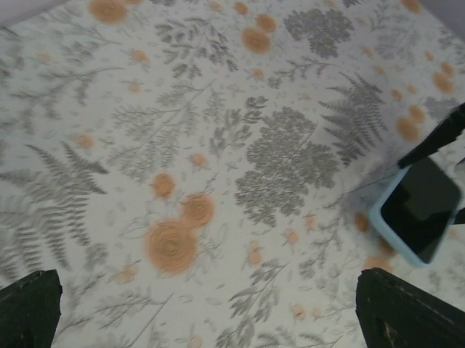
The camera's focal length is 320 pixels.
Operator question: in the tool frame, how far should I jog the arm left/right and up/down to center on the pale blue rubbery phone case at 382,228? right: 18.0 centimeters; down: 11.3 centimeters
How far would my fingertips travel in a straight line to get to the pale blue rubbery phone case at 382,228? 28.8 centimeters
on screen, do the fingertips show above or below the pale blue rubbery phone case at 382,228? below
